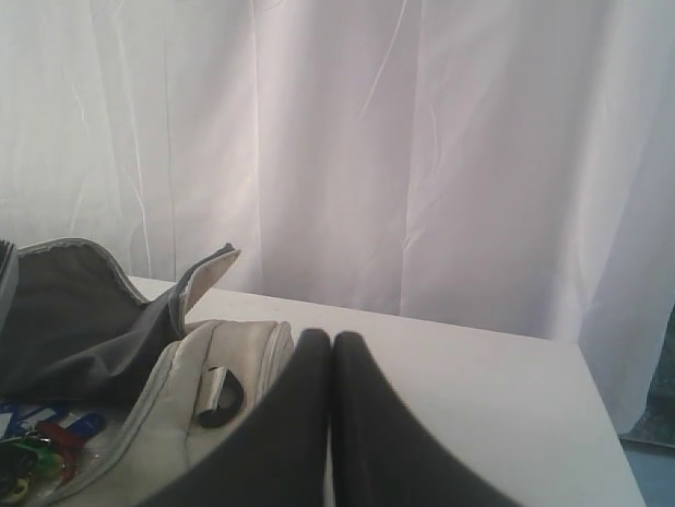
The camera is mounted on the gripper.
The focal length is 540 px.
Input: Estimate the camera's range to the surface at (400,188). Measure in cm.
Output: 81.6 cm.
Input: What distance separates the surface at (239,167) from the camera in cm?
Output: 83.9 cm.
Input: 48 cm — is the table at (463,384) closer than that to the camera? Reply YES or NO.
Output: NO.
